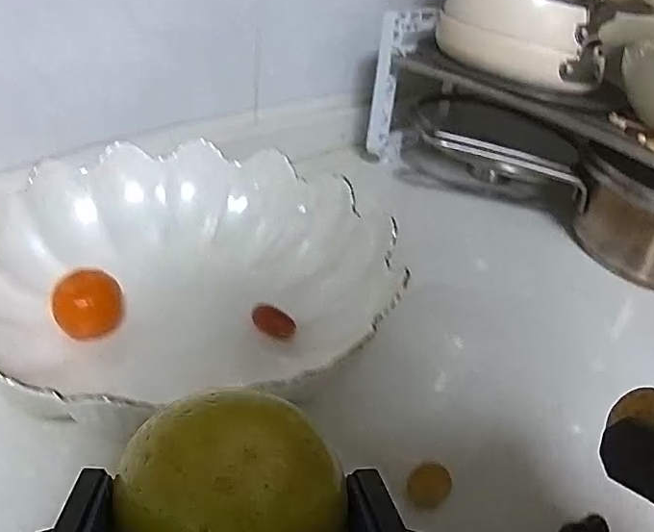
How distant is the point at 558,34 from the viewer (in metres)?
0.48

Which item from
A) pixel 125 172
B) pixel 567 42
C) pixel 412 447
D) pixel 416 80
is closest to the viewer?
pixel 412 447

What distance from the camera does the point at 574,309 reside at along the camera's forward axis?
0.46m

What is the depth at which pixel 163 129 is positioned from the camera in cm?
50.5

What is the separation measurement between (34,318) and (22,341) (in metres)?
0.03

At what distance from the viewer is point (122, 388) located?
31.4cm

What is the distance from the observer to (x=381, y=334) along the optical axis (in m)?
0.40

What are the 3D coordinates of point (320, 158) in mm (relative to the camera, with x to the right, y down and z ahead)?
(-5, -117, 639)

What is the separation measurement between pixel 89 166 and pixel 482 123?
47.0cm

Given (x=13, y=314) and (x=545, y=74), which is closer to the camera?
(x=13, y=314)

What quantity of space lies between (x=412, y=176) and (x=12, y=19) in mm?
421

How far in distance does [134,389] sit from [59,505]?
83 mm

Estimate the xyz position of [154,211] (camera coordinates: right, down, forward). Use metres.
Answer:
(-0.132, -0.044, 0.443)

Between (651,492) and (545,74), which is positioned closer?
(651,492)

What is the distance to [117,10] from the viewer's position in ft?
1.37

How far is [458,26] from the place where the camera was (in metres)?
0.53

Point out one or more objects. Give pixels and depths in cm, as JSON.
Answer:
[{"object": "small red fruit", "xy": [274, 321], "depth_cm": 36.4}, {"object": "white scalloped bowl", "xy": [5, 244], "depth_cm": 36.1}, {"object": "small yellow fruit", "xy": [430, 485], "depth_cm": 28.0}, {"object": "orange fruit", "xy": [88, 302], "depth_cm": 33.0}, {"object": "large green round fruit", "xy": [231, 506], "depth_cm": 9.1}]

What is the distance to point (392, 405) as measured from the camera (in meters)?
0.34
